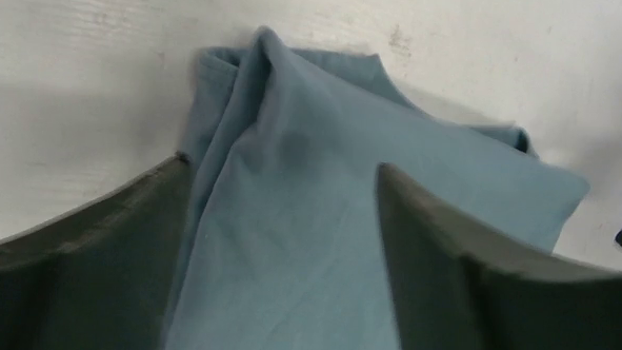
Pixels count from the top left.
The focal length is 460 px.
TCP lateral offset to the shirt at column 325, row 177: 2.0 centimeters right.
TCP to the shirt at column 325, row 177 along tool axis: 4.4 centimeters.
